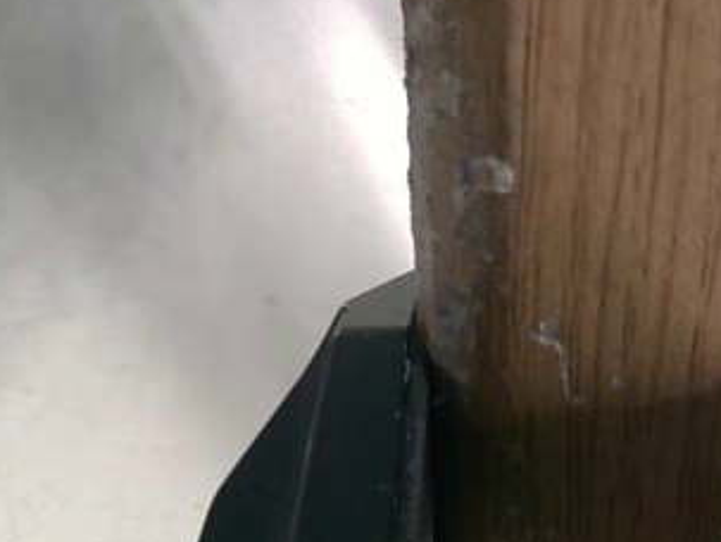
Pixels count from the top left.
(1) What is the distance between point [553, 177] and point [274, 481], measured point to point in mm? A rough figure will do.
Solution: 29 millimeters
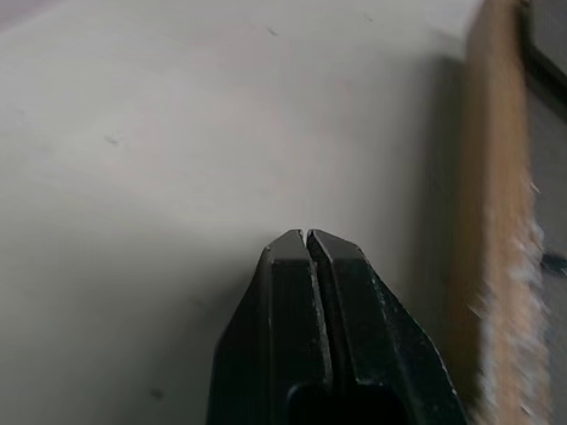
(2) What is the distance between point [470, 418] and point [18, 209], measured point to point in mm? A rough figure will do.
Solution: 96 millimeters
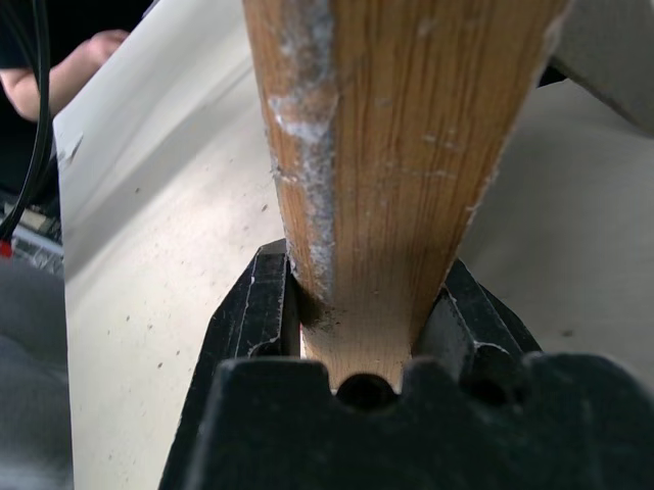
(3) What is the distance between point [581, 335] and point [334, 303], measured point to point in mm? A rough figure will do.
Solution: 62 millimeters
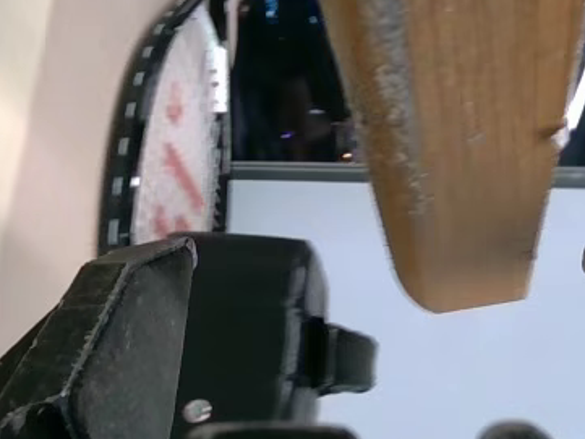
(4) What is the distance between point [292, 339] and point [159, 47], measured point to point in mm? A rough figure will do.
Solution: 161 millimeters
